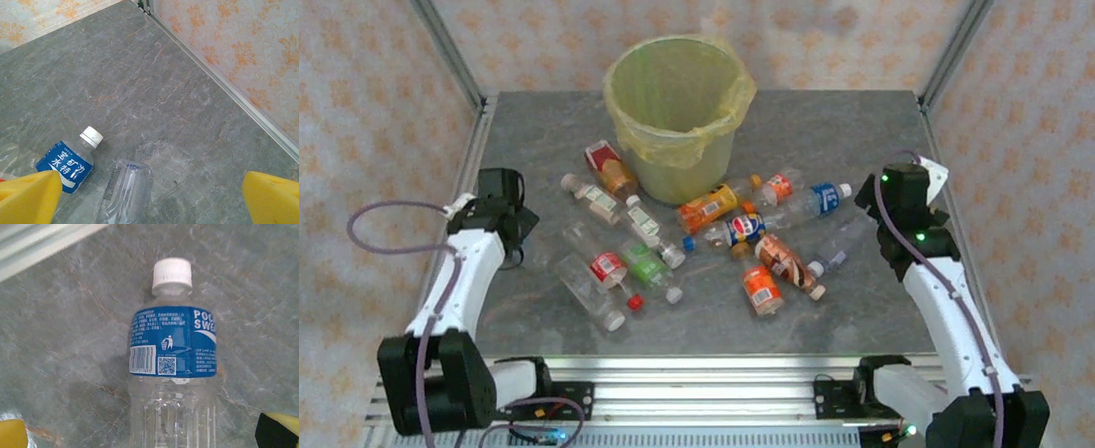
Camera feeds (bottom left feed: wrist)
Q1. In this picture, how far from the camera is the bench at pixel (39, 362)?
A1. ~197 mm.

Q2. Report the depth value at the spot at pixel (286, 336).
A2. ~233 mm.

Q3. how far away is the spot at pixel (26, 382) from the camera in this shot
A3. ~194 mm.

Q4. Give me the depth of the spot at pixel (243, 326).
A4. ~228 mm.

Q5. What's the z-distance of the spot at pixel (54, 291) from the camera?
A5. ~207 mm.

